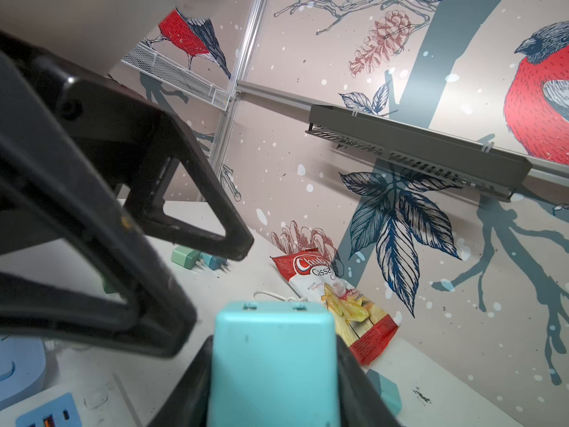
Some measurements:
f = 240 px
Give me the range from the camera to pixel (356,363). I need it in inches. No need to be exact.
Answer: 3 in
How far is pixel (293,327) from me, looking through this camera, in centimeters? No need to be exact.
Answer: 8 cm
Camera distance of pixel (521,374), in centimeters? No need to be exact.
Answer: 49 cm
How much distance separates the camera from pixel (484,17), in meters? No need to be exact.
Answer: 0.53 m
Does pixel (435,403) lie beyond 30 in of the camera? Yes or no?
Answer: No
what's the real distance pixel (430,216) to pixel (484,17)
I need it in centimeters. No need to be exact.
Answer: 41 cm
